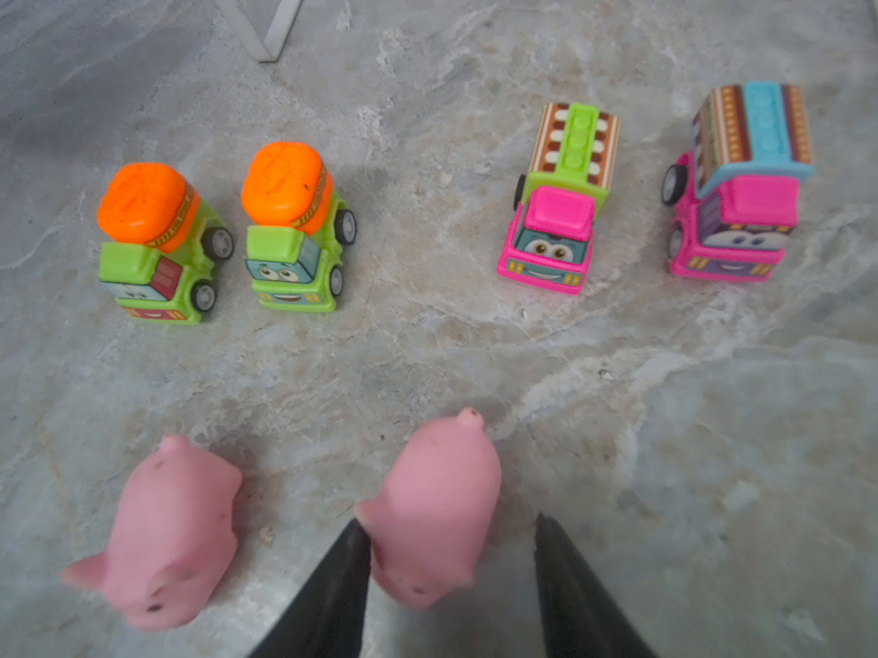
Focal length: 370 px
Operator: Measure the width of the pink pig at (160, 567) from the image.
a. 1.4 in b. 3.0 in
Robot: a
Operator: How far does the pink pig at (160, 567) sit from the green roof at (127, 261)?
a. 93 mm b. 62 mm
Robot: a
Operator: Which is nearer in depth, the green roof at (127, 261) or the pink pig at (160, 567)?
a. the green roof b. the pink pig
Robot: b
